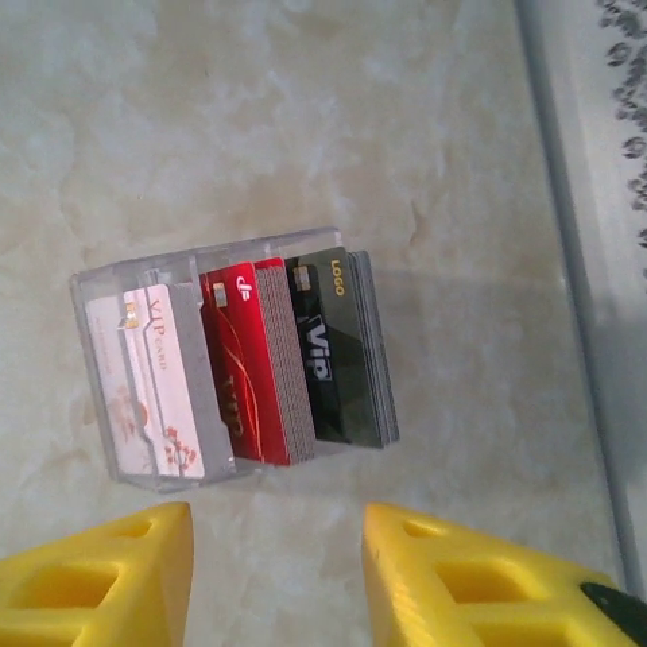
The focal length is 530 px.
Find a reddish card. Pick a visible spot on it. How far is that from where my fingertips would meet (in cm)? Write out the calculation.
Where the fingertips would meet: pixel (280, 529), depth ≈ 9.3 cm
Reddish card: pixel (232, 317), depth ≈ 23.3 cm
Forward = object depth - fingertip depth = 23.3 - 9.3 = 14.0 cm
Right of the fingertips ≈ -2.0 cm
Down from the fingertips ≈ -4.0 cm
Straight-line distance = sqrt(forward^2 + right^2 + down^2) = sqrt(14.0^2 + (-2.0)^2 + (-4.0)^2) = 14.7 cm
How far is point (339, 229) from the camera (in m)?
0.312
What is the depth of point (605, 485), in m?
0.394
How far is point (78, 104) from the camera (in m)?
0.261
